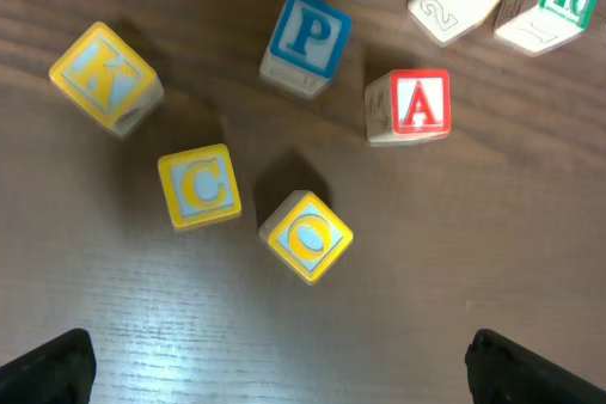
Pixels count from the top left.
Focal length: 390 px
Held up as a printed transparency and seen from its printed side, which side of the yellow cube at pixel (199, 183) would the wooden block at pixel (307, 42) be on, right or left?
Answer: right
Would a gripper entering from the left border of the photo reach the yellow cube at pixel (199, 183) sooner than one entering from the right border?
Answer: yes
